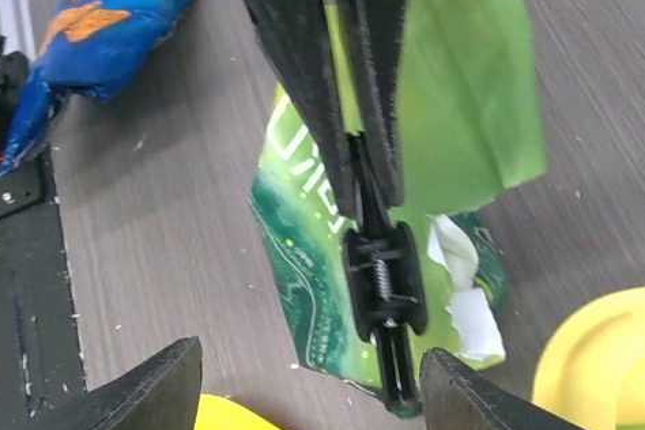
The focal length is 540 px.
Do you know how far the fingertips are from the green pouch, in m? 0.153 m
